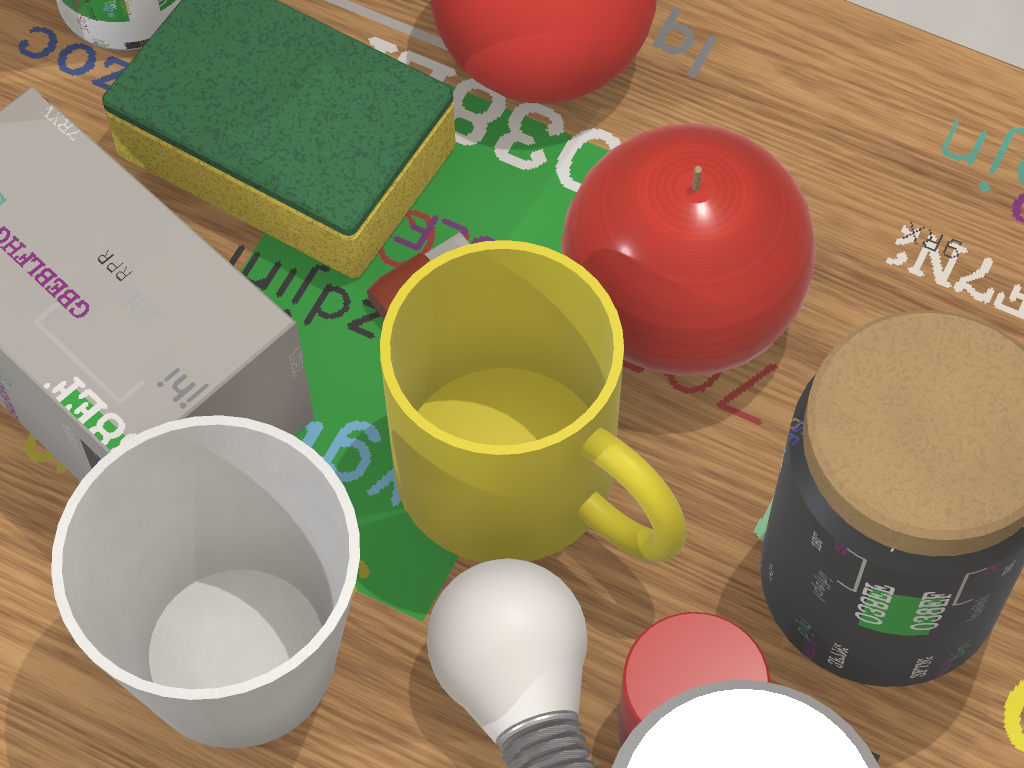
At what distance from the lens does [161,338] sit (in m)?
0.685

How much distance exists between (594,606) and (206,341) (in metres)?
0.149

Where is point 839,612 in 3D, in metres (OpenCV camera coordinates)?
(0.096, 0.067, 0.658)

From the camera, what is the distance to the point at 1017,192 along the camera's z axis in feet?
2.579

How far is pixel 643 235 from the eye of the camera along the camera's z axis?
696 millimetres

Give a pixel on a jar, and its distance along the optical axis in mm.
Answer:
(900, 500), 607 mm

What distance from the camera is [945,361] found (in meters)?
0.626

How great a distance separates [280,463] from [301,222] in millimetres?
121

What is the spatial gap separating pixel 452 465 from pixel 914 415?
0.448ft

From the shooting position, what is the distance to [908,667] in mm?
681

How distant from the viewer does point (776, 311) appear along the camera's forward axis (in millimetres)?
708

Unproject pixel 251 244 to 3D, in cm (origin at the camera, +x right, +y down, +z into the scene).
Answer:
(-9.0, -4.8, 77.8)

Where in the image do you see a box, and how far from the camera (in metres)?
[122, 304], 0.690 metres

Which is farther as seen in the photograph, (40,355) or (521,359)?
(521,359)

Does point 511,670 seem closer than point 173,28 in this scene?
Yes

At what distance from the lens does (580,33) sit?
751 mm

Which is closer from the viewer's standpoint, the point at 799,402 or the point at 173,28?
the point at 799,402

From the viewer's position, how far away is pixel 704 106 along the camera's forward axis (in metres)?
0.804

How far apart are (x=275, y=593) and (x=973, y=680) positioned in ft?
0.724
